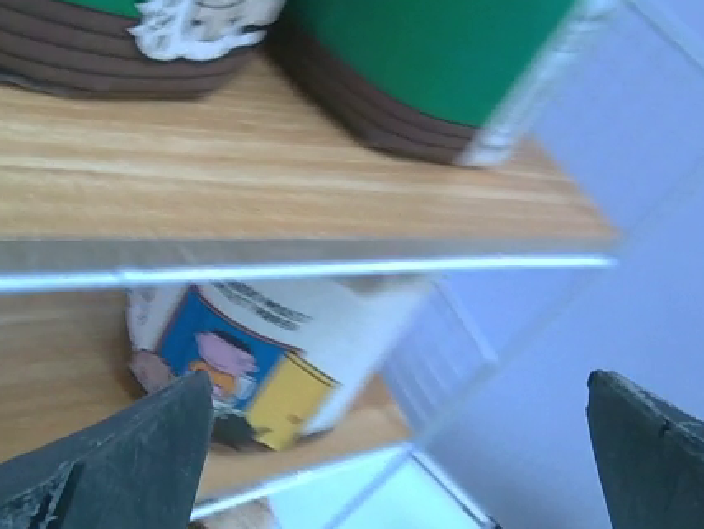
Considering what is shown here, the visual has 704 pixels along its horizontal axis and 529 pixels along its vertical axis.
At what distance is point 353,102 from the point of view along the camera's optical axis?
19.8cm

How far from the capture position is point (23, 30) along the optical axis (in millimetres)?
135

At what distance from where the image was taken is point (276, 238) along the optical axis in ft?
0.50

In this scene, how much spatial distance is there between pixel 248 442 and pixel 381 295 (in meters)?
0.09

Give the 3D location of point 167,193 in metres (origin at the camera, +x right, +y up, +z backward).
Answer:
(-0.040, 0.015, -0.144)

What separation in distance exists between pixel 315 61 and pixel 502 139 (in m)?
0.07

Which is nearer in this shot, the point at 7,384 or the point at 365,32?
the point at 365,32

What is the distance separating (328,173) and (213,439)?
6.03 inches

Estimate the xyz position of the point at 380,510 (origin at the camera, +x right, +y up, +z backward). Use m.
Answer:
(0.027, -0.239, -0.611)

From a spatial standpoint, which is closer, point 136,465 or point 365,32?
point 136,465

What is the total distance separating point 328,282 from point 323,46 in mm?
81

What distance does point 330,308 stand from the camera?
243 millimetres

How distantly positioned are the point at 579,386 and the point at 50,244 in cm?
58.4

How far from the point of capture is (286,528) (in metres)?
0.56

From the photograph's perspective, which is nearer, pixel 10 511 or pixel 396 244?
pixel 10 511

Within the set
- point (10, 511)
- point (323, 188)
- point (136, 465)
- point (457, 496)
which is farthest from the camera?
point (457, 496)

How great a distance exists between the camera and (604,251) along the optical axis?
0.862ft

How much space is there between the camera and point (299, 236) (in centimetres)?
15.7

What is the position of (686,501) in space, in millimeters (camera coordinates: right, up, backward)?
(51, -36, -91)

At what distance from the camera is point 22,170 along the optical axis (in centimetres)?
12.9

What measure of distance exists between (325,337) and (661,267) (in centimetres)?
40.7

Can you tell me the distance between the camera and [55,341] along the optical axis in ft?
0.96

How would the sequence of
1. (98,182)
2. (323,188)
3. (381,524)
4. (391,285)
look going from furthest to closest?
(381,524) → (391,285) → (323,188) → (98,182)
